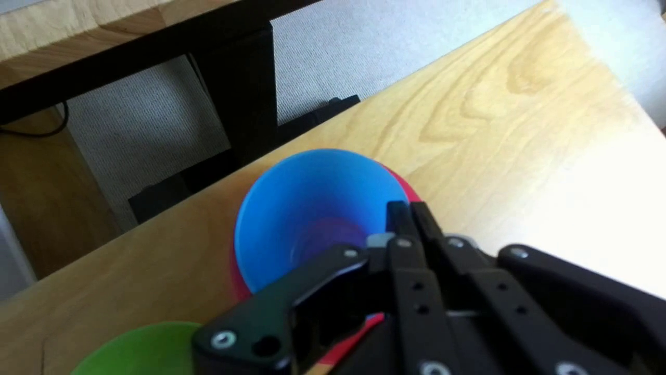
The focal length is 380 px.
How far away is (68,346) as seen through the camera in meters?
0.232

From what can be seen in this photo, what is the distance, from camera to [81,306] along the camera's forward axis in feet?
0.778

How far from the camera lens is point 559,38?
1.056 feet

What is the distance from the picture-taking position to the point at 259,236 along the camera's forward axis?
174 millimetres

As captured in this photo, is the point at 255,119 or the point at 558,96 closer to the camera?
the point at 558,96

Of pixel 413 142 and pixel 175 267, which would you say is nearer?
pixel 175 267

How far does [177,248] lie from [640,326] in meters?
0.239

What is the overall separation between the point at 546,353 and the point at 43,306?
10.87 inches

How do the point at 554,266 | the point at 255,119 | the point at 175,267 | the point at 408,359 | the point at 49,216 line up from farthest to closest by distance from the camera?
the point at 49,216 > the point at 255,119 > the point at 175,267 > the point at 554,266 > the point at 408,359

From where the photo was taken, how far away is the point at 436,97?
0.975ft

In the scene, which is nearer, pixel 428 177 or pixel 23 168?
pixel 428 177

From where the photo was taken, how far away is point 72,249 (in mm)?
965

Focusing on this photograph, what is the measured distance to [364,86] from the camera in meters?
1.168

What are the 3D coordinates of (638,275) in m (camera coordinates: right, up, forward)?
(0.225, -0.065, 0.285)

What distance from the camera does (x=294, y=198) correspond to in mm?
184

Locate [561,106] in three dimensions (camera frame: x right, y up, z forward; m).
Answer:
(0.182, 0.066, 0.308)

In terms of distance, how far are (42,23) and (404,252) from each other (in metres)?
0.346

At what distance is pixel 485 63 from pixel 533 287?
24.4cm

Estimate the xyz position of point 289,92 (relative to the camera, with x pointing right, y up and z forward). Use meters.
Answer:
(-0.137, 0.286, 1.133)

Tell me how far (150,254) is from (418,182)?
0.190m

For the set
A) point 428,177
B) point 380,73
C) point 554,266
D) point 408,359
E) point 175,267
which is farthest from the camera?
point 380,73

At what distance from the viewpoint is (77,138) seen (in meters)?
1.023

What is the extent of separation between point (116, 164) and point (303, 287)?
1.084 metres
